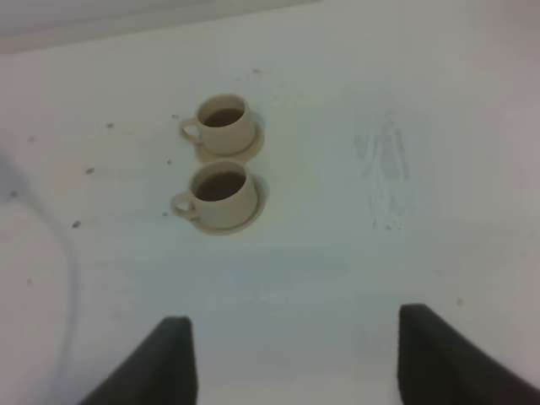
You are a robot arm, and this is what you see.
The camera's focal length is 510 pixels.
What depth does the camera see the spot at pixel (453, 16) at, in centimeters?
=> 62.6
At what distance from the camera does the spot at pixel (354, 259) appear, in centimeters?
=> 42.2
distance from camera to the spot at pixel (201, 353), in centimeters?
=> 39.2
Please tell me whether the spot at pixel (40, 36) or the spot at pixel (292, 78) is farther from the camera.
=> spot at pixel (40, 36)
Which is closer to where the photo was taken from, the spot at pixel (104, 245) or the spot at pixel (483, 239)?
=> spot at pixel (483, 239)
